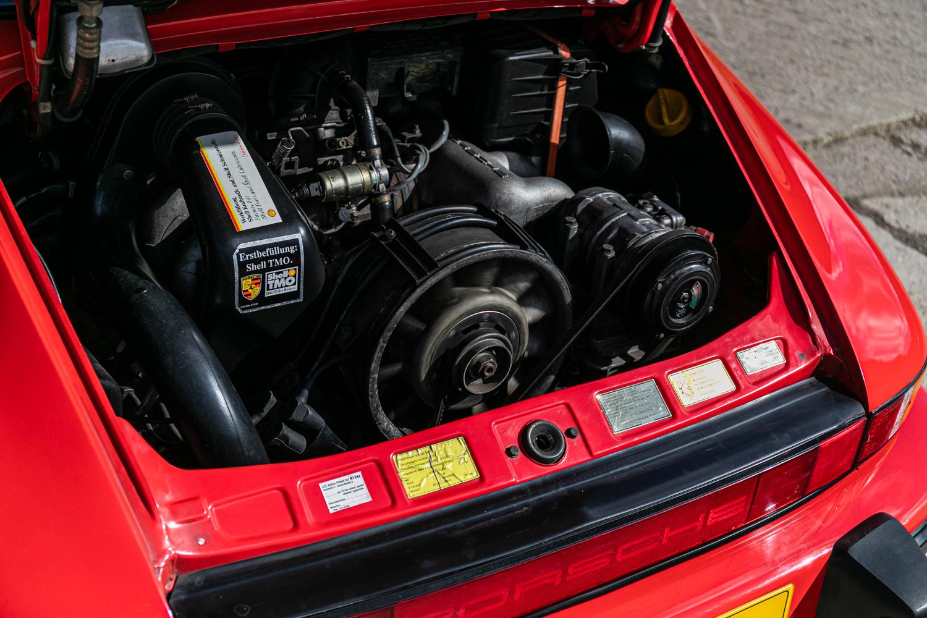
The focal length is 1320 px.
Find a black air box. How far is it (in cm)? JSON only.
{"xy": [524, 85], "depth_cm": 188.5}
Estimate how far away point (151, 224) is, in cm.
168.4
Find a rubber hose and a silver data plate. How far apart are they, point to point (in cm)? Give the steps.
Rubber hose: pixel (183, 371), depth ≈ 145.9 cm
Silver data plate: pixel (633, 406), depth ≈ 153.5 cm
Gap across the image ≈ 51.0 cm
Depth gap = 153.5 − 145.9 = 7.6 cm
Total distance = √(gap across the image² + depth gap²) = √(51.0² + 7.6²) = 51.6 cm
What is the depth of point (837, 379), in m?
1.612
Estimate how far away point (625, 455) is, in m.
1.492
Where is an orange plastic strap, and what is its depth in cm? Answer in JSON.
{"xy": [556, 105], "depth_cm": 193.6}
